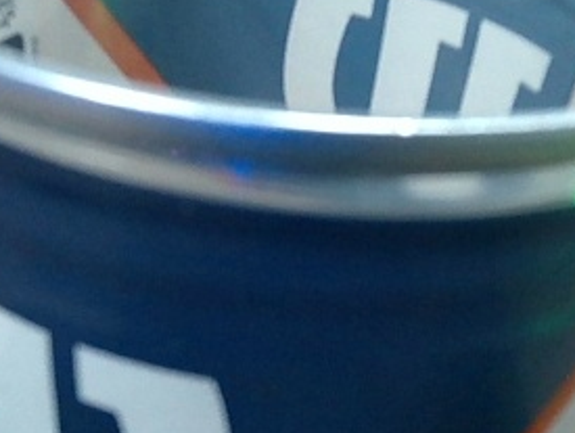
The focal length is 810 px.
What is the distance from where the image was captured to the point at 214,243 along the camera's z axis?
2.60 inches

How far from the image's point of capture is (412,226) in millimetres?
66

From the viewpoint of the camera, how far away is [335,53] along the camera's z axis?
146 mm

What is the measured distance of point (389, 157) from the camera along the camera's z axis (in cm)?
6.3

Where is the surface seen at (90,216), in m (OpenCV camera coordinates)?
(-0.016, 0.000, 0.067)

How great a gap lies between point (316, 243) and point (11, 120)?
26 mm

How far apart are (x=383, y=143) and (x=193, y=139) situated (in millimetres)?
15

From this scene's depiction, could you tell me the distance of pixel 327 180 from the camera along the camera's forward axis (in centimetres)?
6.3

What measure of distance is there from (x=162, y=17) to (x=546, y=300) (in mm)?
90

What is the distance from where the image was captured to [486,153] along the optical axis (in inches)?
2.58

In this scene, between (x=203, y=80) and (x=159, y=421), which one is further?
(x=203, y=80)

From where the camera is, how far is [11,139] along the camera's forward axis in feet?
0.216

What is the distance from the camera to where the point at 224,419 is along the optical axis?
0.240 feet

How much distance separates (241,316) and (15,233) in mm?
21

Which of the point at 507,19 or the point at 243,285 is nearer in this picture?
the point at 243,285

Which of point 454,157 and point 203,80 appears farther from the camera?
point 203,80

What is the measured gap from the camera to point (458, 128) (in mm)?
64

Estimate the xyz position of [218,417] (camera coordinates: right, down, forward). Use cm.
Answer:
(-0.6, 1.8, 7.3)

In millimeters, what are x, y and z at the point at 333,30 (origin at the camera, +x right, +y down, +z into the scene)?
(8, -33, 145)
